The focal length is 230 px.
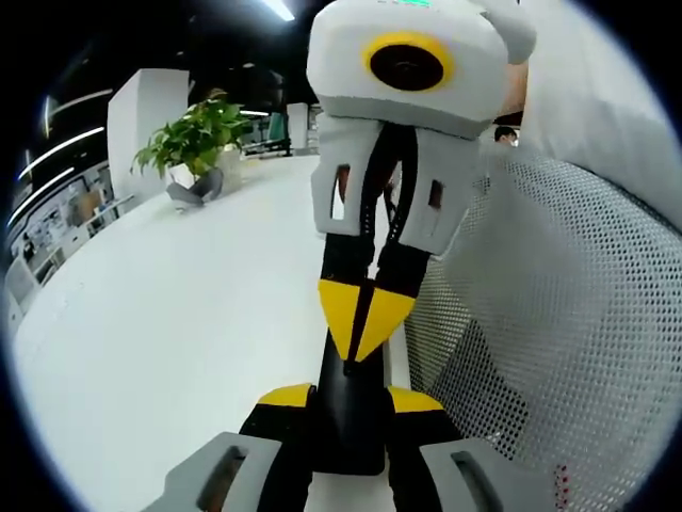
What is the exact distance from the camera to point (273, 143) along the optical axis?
140.0 centimetres

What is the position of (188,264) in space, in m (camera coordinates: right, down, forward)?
(-0.218, -0.016, 0.239)

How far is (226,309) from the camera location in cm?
17.7

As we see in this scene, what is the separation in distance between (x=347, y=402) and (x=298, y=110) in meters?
6.174

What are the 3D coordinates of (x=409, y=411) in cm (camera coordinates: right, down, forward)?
(2.2, 5.3, 7.5)

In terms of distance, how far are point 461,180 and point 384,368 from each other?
0.390 ft

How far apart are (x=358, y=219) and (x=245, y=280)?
0.539ft

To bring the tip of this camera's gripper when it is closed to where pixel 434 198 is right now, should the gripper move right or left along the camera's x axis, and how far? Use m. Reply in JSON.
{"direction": "right", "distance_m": 0.040}

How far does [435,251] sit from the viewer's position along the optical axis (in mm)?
98

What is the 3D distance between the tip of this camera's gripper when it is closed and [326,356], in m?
0.017

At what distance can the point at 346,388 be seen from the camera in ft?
0.367

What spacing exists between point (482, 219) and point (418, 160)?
12.1cm

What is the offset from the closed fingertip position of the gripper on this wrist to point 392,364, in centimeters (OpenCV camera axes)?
(2.9, 0.8, 1.6)

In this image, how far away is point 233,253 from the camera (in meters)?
0.260

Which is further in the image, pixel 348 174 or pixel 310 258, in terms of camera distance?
pixel 310 258

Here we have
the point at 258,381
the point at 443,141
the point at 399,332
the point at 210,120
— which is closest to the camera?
the point at 443,141

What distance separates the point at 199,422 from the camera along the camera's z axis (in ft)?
0.304

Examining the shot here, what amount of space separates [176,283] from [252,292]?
0.373 ft

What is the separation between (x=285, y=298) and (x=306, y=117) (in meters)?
6.268

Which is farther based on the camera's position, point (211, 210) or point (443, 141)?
point (211, 210)

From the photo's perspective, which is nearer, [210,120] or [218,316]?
[218,316]

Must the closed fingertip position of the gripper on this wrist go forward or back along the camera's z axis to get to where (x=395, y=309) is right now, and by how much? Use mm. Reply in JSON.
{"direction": "back", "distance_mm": 19}

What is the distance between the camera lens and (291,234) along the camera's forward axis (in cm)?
30.3

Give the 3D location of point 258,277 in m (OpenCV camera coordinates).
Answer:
(-0.097, 0.002, 0.217)

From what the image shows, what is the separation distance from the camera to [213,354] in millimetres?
138

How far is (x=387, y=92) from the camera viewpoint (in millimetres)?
62

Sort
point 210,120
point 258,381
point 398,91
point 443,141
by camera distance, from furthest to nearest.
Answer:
1. point 210,120
2. point 258,381
3. point 443,141
4. point 398,91
